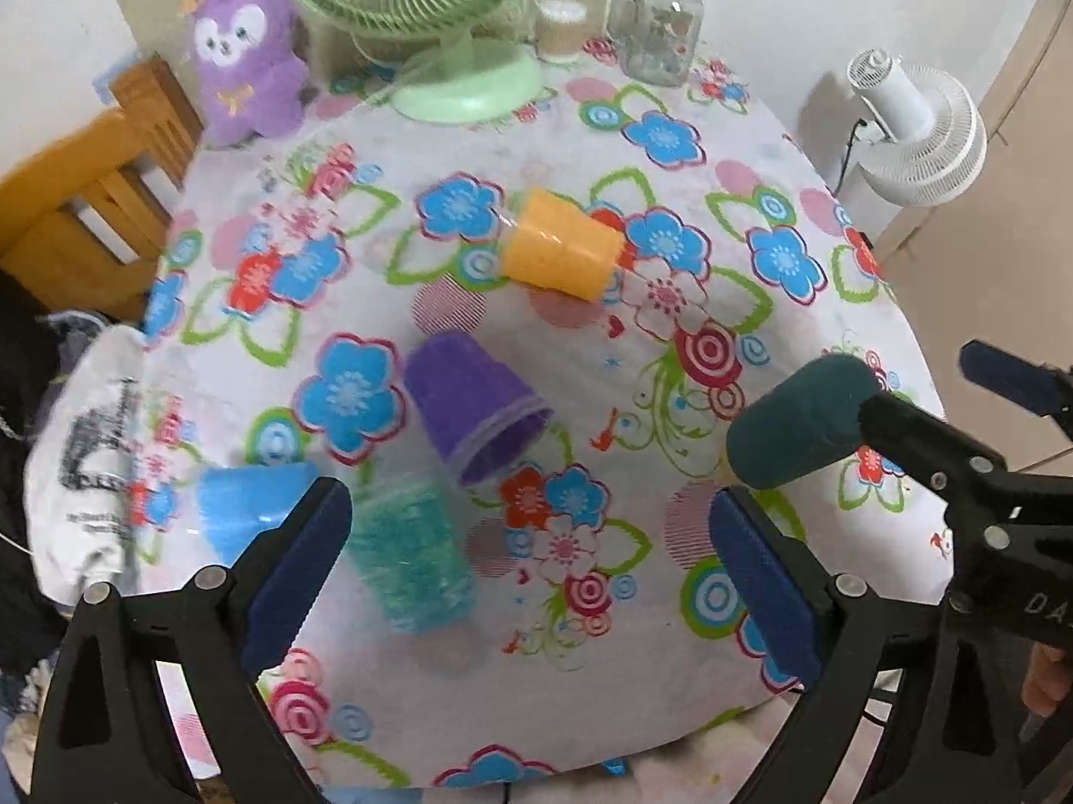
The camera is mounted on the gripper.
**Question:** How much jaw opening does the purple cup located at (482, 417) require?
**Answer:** The purple cup located at (482, 417) measures 58 mm across.

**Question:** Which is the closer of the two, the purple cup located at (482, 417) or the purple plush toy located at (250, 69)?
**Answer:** Checking the purple cup located at (482, 417) against the purple plush toy located at (250, 69), the one with less depth is the purple cup.

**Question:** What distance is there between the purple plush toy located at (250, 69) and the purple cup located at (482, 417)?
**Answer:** distance from the purple plush toy located at (250, 69) to the purple cup located at (482, 417) is roughly 438 mm

